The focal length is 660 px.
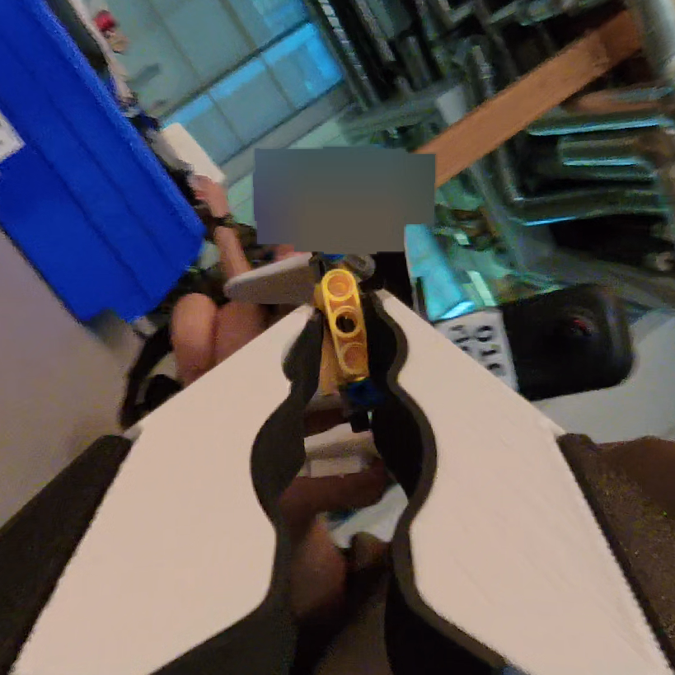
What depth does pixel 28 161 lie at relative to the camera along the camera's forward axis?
436 millimetres

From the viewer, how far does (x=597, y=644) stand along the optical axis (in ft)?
0.21

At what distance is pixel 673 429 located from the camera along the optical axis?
3262 mm

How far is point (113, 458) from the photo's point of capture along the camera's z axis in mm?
91

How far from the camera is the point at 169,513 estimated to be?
0.08 meters

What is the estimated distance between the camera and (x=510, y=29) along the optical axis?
404.6 cm

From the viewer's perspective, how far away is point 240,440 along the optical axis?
9.4cm
